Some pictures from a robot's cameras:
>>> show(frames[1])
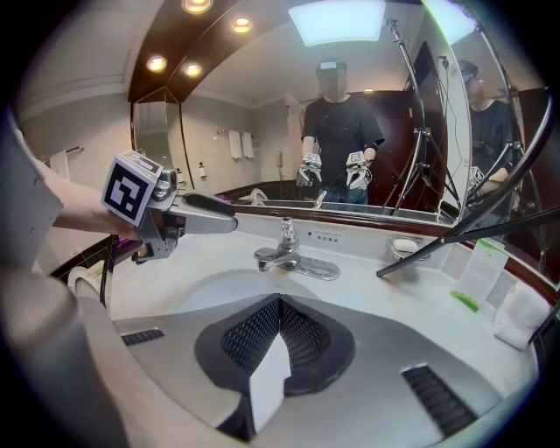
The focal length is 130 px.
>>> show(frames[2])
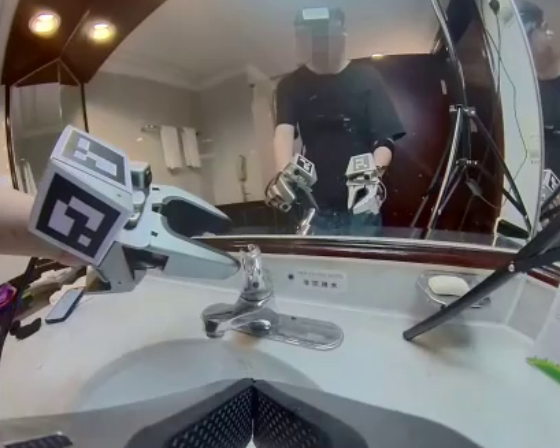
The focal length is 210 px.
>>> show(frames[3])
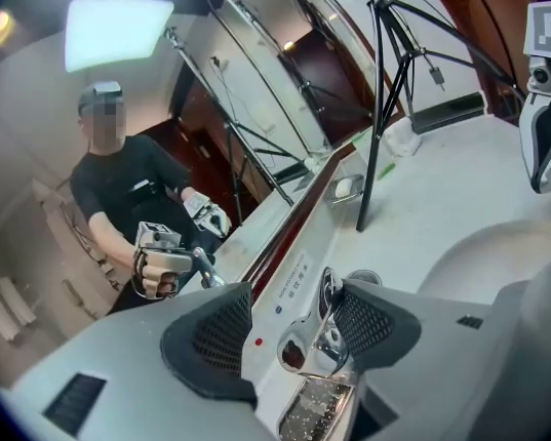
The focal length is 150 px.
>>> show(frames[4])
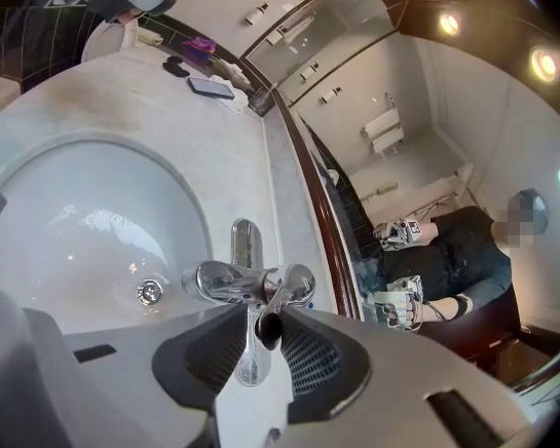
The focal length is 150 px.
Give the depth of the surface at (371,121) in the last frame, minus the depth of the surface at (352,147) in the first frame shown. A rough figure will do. 41 cm
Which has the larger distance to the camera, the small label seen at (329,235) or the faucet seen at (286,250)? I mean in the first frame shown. the small label
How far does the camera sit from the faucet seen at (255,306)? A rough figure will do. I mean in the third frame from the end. roughly 28 cm
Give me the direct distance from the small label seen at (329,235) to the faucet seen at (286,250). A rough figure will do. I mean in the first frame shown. roughly 15 cm
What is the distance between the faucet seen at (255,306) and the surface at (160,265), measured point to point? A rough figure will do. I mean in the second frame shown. roughly 16 cm
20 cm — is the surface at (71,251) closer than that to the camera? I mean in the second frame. yes
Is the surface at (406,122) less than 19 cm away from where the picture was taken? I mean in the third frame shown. no
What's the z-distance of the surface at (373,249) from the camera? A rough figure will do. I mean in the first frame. roughly 32 cm
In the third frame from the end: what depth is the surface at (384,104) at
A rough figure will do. roughly 85 cm
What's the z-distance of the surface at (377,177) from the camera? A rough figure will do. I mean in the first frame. roughly 110 cm
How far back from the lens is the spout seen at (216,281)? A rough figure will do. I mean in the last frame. roughly 11 cm
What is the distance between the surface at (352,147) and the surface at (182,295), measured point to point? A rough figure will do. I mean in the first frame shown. roughly 115 cm
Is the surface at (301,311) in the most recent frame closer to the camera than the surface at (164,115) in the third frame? yes
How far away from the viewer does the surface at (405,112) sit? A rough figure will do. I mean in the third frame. roughly 37 cm
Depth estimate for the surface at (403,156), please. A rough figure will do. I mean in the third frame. roughly 40 cm
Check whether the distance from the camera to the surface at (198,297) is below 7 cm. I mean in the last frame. no
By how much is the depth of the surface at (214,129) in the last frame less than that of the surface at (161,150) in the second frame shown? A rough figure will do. 120 cm
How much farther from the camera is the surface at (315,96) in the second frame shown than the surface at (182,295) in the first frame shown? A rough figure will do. 64 cm
